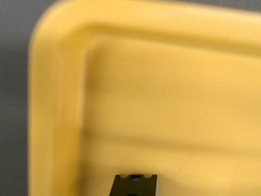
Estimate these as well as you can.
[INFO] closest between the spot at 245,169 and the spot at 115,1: The spot at 115,1
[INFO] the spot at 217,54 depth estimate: 19 cm
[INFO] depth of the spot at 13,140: 22 cm
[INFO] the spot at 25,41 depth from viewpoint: 20 cm
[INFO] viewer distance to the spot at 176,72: 19 cm
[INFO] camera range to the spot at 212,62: 19 cm
